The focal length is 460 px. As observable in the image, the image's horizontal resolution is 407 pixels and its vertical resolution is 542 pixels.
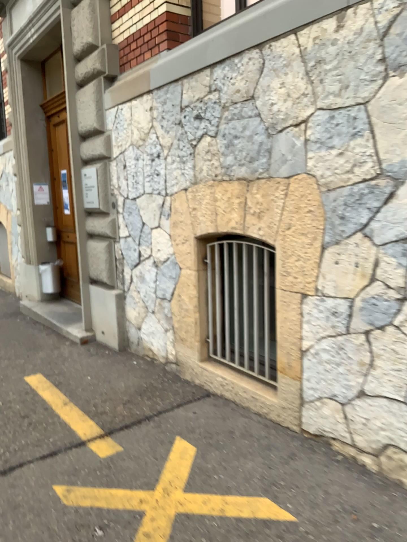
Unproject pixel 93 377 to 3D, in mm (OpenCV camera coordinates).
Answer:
(-958, 981, 4000)

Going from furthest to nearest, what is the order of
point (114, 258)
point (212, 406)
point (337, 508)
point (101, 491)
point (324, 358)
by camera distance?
1. point (114, 258)
2. point (212, 406)
3. point (324, 358)
4. point (101, 491)
5. point (337, 508)

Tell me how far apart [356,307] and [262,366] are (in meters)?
1.36

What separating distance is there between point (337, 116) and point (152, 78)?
1.79 metres

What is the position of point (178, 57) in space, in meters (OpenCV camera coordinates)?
(-0.18, -1.51, 3.32)

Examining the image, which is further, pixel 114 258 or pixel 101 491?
pixel 114 258

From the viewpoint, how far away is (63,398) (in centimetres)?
351

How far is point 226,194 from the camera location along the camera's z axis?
10.1ft

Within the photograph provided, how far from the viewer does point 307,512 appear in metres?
2.10

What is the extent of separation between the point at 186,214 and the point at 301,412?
1.64 m

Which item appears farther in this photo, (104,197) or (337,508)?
(104,197)

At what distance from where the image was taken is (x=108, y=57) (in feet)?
14.3

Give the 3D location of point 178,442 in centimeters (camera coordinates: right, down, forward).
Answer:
(-14, 102, 263)

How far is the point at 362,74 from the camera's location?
2.14 m

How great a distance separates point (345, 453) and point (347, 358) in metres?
0.55

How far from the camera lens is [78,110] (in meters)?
4.87

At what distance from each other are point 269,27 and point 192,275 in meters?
1.79

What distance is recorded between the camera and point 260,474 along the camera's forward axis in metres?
2.40

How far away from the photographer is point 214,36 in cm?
302

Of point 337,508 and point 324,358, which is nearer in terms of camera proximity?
point 337,508

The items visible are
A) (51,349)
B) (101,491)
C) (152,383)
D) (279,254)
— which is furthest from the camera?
(51,349)

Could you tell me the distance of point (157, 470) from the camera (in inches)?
99.3

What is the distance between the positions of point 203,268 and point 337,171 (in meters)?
1.46
